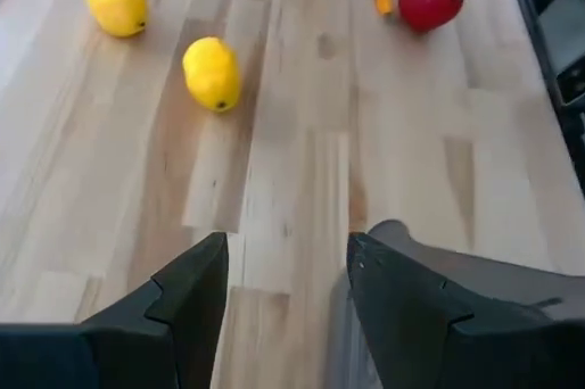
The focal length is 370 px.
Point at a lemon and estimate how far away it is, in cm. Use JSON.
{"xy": [208, 58], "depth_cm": 30.1}
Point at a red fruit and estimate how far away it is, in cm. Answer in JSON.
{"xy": [429, 7], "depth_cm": 38.1}
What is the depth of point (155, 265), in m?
0.266
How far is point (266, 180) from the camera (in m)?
0.310
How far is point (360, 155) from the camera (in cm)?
33.3
